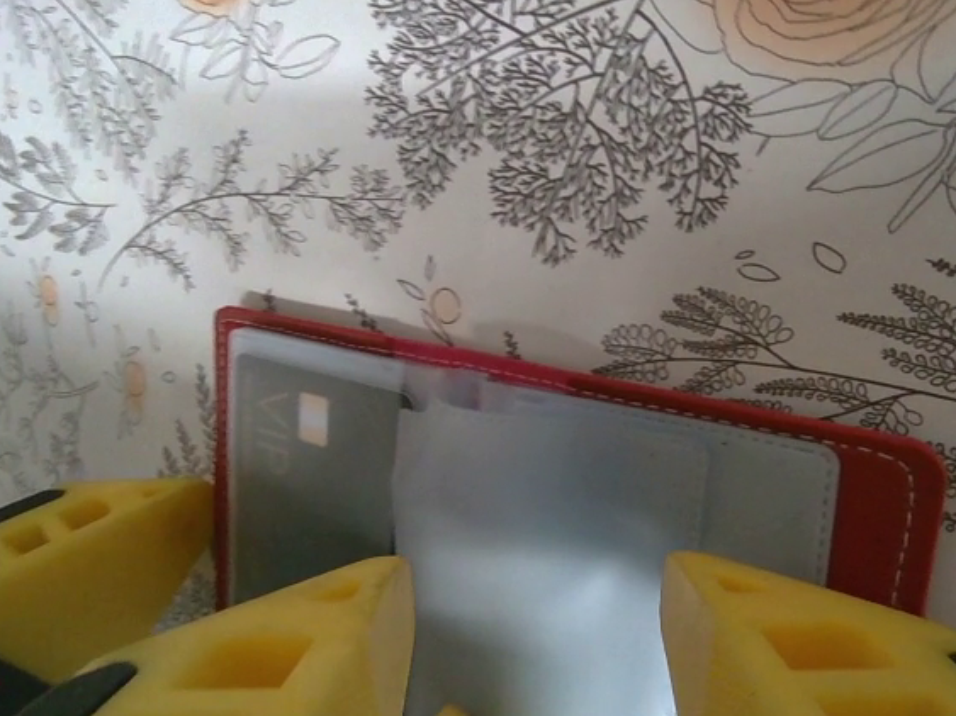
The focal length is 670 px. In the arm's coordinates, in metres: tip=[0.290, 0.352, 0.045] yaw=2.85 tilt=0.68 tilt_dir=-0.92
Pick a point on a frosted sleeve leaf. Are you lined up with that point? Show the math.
Frosted sleeve leaf: at (542, 520)
Going straight down, the gripper lands at: (604, 538)
Gap right in the image ~ -0.012 m
Gap up in the image ~ 0.002 m
Image right, in the arm's axes = (cos(yaw), sin(yaw)) = (cos(2.85), sin(2.85)) = (-0.958, 0.287)
Image up, in the arm's axes = (-sin(yaw), cos(yaw)) = (-0.287, -0.958)
Move = gap right * image right + gap up * image up = -0.012 * (-0.958, 0.287) + 0.002 * (-0.287, -0.958) = (0.011, -0.005) m
New position = tip + move = (0.290, 0.352) + (0.011, -0.005) = (0.301, 0.347) m
Distance to move = sqrt(0.011**2 + (-0.005)**2) = 0.012 m
Lined up (within 0.02 m)? 0.012 < 0.02, so yes
